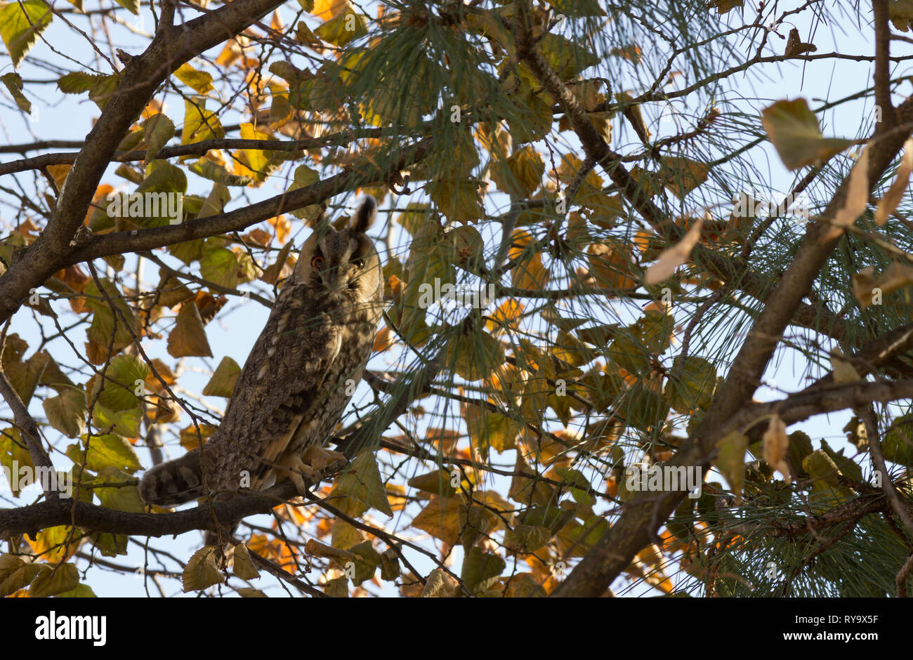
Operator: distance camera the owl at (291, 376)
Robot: Around 43 inches
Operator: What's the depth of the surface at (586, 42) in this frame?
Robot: Around 29 inches
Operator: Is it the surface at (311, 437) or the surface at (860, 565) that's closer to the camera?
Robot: The surface at (860, 565)
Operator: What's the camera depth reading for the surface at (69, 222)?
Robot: Around 33 inches
